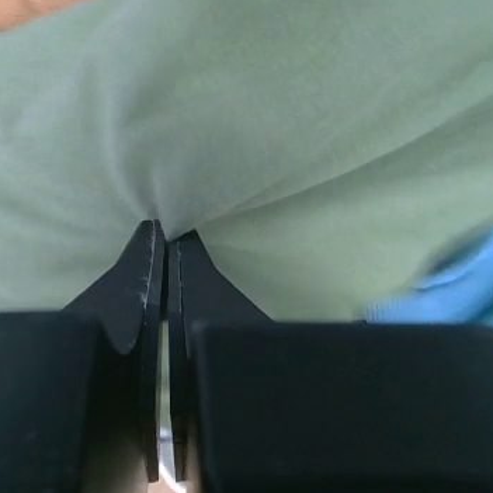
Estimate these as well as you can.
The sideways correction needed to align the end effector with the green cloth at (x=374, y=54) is 2in to the right.
